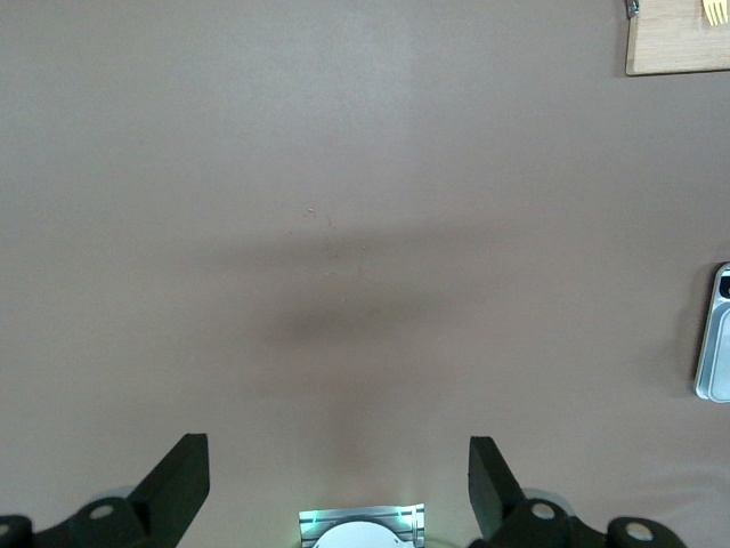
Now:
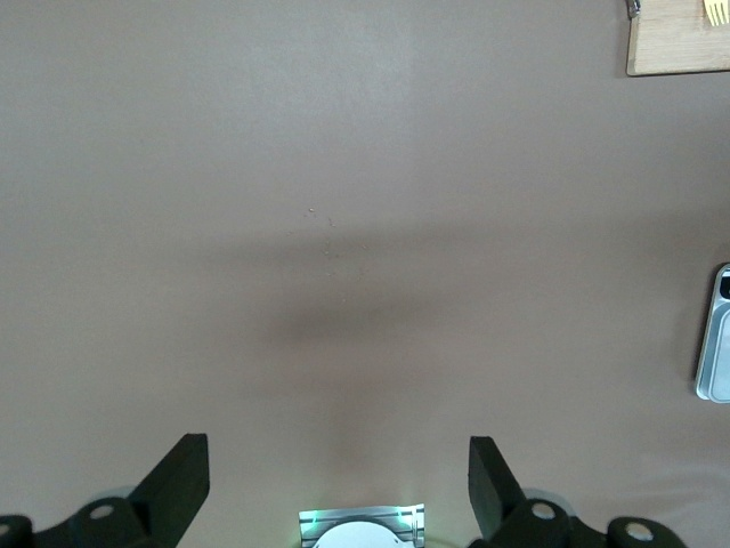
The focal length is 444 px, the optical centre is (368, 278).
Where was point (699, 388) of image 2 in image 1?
[699, 388]
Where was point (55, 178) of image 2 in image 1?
[55, 179]
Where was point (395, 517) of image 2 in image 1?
[395, 517]
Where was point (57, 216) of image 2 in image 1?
[57, 216]
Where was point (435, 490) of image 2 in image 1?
[435, 490]
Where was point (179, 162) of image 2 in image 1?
[179, 162]
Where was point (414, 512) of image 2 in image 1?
[414, 511]
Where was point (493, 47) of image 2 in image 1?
[492, 47]
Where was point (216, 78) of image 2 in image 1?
[215, 78]
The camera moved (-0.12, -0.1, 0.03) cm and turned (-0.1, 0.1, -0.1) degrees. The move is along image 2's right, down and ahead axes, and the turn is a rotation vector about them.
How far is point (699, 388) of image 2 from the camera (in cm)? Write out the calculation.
Same point in image 1: (699, 388)
Lens distortion: small
Without the rotation = (699, 388) rotated by (0.1, -0.1, 0.1) degrees = (697, 388)
Disparity in x = 697 - 699 = -2 px, too small to triangulate
Estimated depth: about 62.7 cm
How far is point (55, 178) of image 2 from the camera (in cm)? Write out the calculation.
Same point in image 1: (55, 179)
Lens distortion: small
Without the rotation = (55, 179) rotated by (0.1, -0.1, 0.1) degrees = (54, 178)
Disparity in x = 54 - 55 = -1 px, too small to triangulate
Estimated depth: about 51.7 cm
